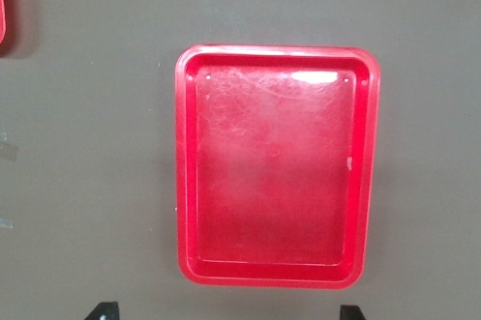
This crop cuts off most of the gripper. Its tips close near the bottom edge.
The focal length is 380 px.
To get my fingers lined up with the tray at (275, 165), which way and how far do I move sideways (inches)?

It comes to 1.5 in to the right.

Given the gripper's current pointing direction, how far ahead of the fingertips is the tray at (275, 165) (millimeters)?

Looks like 378 mm.

